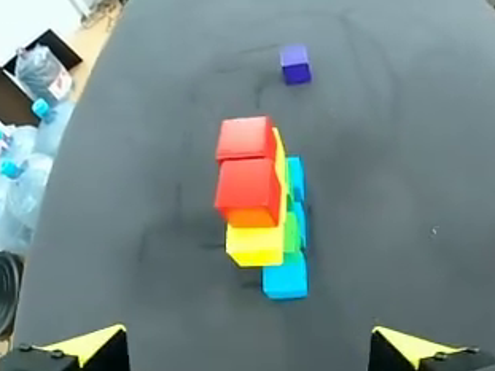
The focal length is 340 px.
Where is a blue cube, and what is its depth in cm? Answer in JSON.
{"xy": [285, 282], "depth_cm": 24.4}
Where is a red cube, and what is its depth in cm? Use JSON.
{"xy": [247, 137], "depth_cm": 19.7}
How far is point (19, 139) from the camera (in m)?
1.129
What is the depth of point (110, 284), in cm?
31.5
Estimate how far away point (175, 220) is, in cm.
32.8
